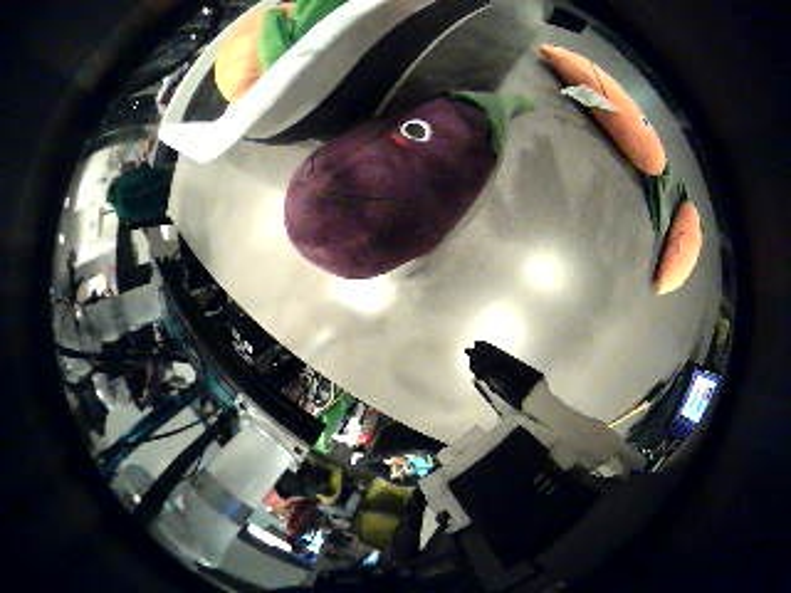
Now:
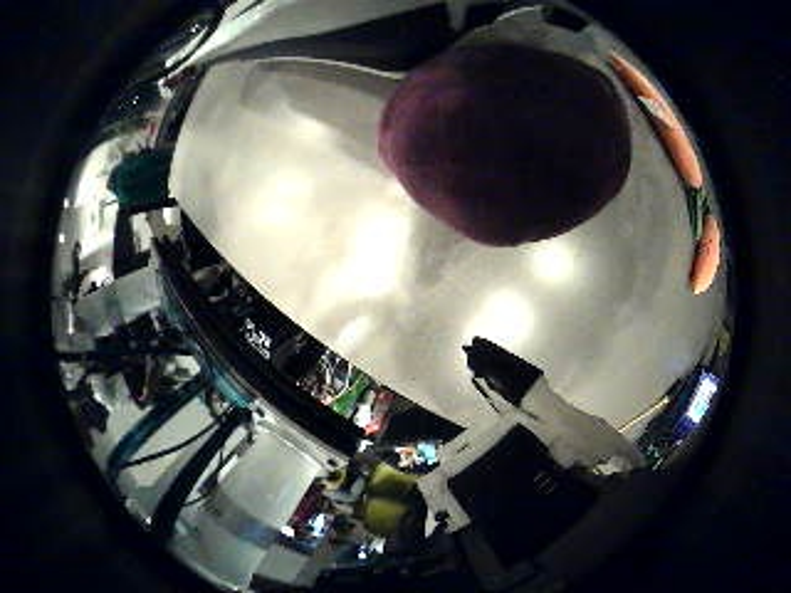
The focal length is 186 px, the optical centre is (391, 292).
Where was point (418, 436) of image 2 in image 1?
[408, 448]
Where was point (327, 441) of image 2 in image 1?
[294, 430]
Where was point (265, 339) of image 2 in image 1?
[248, 346]
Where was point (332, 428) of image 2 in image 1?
[299, 421]
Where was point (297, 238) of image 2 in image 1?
[267, 269]
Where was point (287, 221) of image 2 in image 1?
[260, 256]
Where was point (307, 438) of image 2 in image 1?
[278, 427]
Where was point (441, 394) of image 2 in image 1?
[378, 391]
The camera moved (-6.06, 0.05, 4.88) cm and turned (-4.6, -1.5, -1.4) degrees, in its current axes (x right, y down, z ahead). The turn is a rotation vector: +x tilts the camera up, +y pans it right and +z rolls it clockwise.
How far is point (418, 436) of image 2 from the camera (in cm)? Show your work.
In image 1: (408, 448)
Lens distortion: too large to triangulate
Estimated depth ~ 85.0 cm
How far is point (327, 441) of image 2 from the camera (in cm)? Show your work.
In image 1: (294, 430)
Lens distortion: too large to triangulate
Estimated depth ~ 17.2 cm
